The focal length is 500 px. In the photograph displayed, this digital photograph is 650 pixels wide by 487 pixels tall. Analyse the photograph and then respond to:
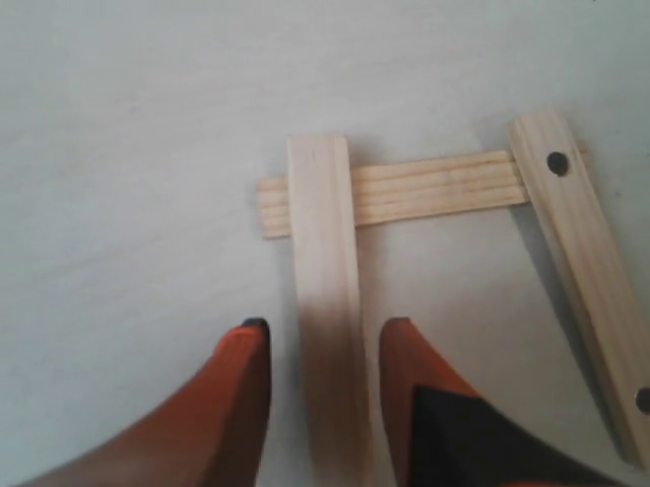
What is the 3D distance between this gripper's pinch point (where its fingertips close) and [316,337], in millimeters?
8

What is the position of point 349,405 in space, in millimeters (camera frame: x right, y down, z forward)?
(7, 46, 124)

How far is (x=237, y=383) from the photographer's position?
8.5 cm

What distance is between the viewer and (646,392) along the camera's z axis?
0.140 m

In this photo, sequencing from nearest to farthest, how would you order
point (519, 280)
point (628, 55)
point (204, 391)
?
1. point (204, 391)
2. point (519, 280)
3. point (628, 55)

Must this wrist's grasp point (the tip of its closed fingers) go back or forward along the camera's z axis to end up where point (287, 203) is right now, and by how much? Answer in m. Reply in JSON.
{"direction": "forward", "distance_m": 0.022}

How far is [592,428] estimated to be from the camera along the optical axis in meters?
0.146

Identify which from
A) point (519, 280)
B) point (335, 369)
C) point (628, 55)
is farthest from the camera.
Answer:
point (628, 55)

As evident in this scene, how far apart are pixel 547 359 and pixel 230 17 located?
0.143m

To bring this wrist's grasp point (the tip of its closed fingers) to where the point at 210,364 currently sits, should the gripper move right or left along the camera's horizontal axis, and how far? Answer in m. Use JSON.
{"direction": "left", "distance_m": 0.022}

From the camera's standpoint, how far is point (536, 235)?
0.158 metres

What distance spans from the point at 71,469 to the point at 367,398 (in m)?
0.078

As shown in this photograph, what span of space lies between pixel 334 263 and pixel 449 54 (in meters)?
0.086

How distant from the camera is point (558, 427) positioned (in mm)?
144

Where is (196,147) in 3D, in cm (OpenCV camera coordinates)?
(-3.7, -2.2, 14.7)

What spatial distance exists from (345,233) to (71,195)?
0.249 ft

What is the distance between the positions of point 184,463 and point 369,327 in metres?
0.086

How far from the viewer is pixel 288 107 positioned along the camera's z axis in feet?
0.510

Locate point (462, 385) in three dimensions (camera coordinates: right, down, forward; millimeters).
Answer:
(24, 28, 87)

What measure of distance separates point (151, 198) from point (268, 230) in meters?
0.034

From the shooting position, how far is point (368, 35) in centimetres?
16.6

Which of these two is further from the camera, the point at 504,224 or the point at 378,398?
the point at 504,224

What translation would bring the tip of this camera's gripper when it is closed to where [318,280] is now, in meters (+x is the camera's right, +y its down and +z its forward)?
(-0.003, -0.016, 0.012)

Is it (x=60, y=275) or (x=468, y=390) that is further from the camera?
(x=60, y=275)

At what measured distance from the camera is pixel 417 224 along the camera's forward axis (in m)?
0.153

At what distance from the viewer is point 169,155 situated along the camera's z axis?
0.145m
